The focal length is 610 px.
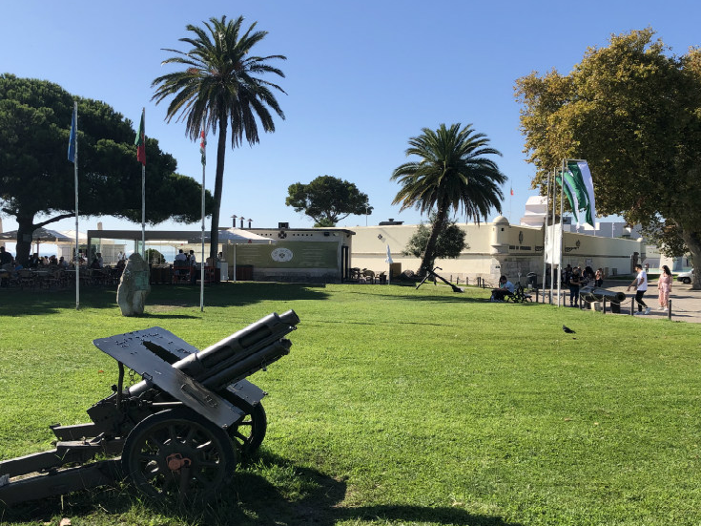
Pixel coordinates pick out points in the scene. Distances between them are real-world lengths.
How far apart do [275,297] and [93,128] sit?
15.2 metres

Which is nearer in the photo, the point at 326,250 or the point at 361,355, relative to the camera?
the point at 361,355

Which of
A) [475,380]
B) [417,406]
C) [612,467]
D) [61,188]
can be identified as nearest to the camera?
[612,467]

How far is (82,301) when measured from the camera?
63.8 ft

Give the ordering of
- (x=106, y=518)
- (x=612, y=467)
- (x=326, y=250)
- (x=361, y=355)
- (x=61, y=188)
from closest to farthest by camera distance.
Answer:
(x=106, y=518) → (x=612, y=467) → (x=361, y=355) → (x=61, y=188) → (x=326, y=250)

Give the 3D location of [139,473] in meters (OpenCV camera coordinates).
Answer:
(-1.32, 1.32, 3.74)

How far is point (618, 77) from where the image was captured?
1222 inches

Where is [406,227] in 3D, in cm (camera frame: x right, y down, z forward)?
(444, -279, 4909)

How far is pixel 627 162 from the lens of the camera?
32.2 m

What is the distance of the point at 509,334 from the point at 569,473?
8.80 metres

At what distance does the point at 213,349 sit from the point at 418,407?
11.1 ft

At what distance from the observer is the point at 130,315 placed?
15613 mm

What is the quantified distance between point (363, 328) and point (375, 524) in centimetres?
1016

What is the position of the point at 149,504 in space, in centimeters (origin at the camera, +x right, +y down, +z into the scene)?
(-126, 152, 374)

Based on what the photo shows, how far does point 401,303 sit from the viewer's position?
2269cm

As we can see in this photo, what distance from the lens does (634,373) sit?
8.93 meters

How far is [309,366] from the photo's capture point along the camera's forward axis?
29.3 ft

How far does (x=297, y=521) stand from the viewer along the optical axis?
3799 mm

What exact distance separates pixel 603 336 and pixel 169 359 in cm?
1117

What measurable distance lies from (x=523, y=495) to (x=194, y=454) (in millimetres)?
2260

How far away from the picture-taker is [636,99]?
3112 centimetres

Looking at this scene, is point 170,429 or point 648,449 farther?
point 648,449
